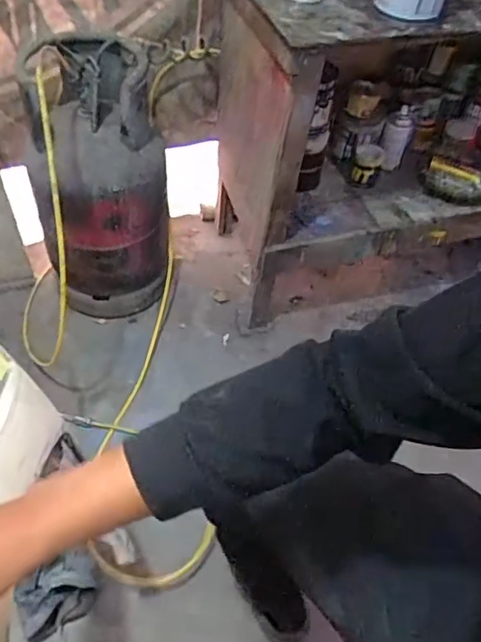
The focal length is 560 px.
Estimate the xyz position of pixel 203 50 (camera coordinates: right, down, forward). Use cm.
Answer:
(-8.6, -62.9, 126.6)

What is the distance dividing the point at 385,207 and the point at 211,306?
1.581ft

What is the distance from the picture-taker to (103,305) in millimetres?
1383

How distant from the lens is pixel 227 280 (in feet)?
5.099

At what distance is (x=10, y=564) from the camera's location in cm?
35.7

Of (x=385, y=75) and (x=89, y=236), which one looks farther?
(x=385, y=75)

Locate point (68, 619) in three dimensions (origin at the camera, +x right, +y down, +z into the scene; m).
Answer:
(-0.291, 0.502, 0.971)

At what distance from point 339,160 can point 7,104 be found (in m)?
0.795

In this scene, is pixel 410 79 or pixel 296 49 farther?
pixel 410 79

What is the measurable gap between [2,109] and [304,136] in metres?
0.678

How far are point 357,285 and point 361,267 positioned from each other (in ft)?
0.161

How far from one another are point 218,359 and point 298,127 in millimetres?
566

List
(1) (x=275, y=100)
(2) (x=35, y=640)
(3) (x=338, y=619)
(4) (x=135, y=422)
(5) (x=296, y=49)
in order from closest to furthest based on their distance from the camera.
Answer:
1. (3) (x=338, y=619)
2. (5) (x=296, y=49)
3. (2) (x=35, y=640)
4. (1) (x=275, y=100)
5. (4) (x=135, y=422)

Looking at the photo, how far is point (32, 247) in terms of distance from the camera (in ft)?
4.912

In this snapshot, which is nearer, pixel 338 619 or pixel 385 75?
pixel 338 619

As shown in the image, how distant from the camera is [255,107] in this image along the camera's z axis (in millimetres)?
1203

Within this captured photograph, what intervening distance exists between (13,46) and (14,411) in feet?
2.919

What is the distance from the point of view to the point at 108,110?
1129mm

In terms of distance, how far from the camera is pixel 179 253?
1.550 metres

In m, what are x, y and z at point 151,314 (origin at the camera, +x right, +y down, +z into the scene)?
(-0.226, -0.017, 1.418)

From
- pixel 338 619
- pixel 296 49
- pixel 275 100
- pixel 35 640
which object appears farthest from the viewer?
pixel 275 100

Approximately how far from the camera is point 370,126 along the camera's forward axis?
1299 mm

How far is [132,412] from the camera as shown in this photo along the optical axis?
1.249m
